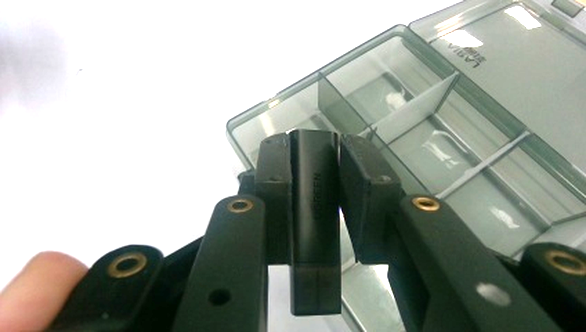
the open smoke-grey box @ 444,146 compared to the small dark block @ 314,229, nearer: the small dark block
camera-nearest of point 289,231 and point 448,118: point 289,231
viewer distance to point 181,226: 18.8 centimetres
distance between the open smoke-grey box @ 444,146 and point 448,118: 2.2 centimetres
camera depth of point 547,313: 5.5 centimetres
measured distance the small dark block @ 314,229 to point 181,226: 12.2 centimetres
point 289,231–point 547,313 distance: 5.5 centimetres
